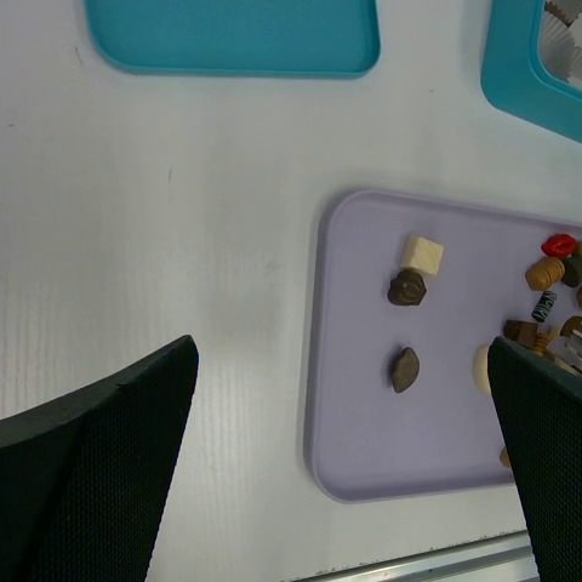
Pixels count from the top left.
Q: Would the centre of the photo get closer to the chocolate @ column 406, row 287 if the chocolate @ column 406, row 287 were nudged slightly leftward?
A: yes
Q: If you stood in front of the camera, facing it, which way, left or right, would you turn your head to look straight at the chocolate @ column 406, row 287?
A: left
